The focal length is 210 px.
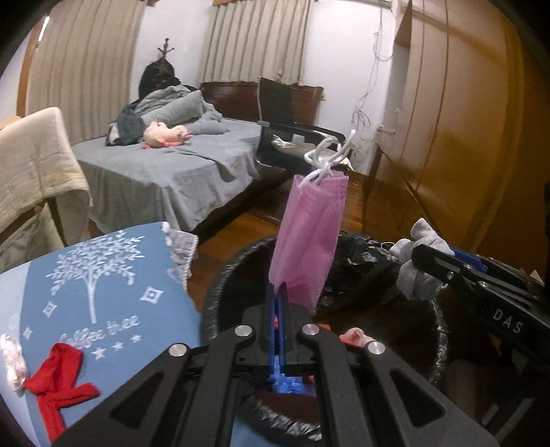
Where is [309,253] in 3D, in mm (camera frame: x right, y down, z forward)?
(17, 9, 105)

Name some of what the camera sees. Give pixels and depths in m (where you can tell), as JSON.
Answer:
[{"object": "wardrobe", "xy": [464, 120]}, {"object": "pink face mask", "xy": [308, 237], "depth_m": 0.100}, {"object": "black-lined trash bin", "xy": [220, 275], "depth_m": 0.273}, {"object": "red sock", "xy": [55, 382]}]

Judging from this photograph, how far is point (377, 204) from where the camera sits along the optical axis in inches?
45.24

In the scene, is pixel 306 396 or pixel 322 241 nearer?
pixel 322 241

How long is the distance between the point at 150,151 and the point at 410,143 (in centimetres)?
123.7

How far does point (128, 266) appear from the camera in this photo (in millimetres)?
266

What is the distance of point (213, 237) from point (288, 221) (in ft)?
3.672

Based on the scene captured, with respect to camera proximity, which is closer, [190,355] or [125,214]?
[190,355]

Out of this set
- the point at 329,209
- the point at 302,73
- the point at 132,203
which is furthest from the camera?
the point at 302,73

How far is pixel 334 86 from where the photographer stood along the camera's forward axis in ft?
6.232

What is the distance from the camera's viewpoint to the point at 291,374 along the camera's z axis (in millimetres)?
67

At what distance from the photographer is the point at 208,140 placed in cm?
118.6

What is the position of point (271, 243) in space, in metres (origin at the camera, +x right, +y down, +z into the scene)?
(-0.007, 0.014, 0.342)

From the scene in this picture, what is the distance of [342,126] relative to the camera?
211.2 centimetres

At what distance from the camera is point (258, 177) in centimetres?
134.7

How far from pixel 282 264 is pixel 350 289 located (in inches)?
12.21

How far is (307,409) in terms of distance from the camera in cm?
15.0

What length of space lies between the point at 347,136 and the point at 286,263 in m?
2.477
